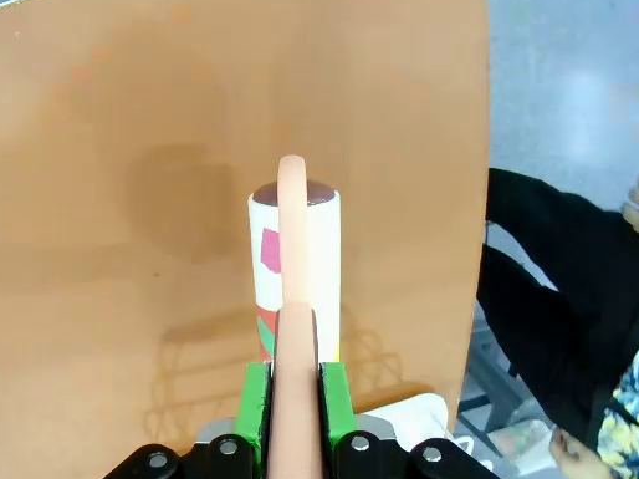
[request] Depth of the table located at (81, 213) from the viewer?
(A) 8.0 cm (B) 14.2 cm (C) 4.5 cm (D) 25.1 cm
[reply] (D)
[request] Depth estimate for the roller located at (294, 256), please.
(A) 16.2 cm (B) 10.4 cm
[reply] (A)
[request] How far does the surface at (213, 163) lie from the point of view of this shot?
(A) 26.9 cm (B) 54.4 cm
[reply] (A)
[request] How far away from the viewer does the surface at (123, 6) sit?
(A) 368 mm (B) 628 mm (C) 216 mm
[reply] (C)
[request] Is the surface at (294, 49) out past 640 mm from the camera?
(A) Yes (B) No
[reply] (B)
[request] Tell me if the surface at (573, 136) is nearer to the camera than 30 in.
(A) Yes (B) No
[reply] (B)
